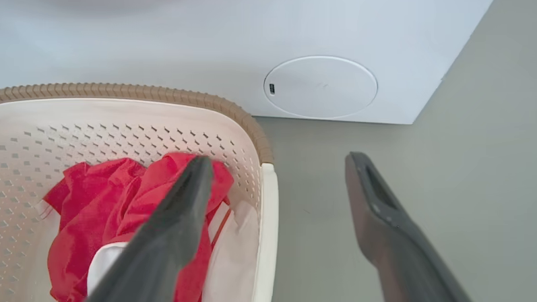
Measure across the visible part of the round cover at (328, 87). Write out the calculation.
Actual size ~ 10.1 cm
Edges: (263, 87), (377, 87)
Apparent size = 377 - 263 = 114 px
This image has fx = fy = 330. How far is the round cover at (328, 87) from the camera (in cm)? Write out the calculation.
Depth = focal length * actual size / apparent size = 330 * 10.1 / 114 = 29.2 cm
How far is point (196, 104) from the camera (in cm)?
24.1
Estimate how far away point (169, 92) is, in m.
0.241
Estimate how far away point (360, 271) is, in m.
0.296
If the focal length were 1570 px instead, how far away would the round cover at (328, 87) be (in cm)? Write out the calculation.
Depth = focal length * actual size / apparent size = 1570 * 10.1 / 114 = 139.1 cm
